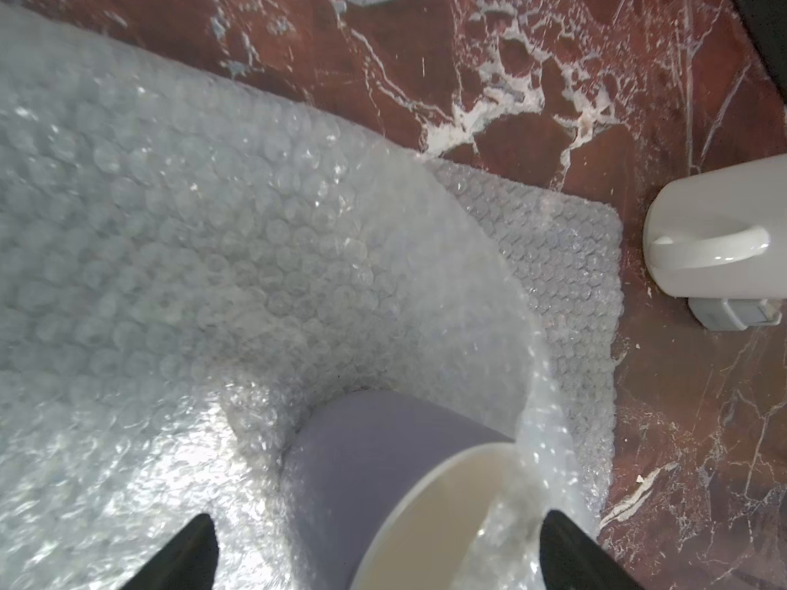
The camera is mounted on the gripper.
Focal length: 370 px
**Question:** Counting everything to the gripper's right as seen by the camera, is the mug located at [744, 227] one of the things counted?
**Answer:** Yes

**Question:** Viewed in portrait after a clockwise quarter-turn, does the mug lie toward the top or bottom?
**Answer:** Bottom

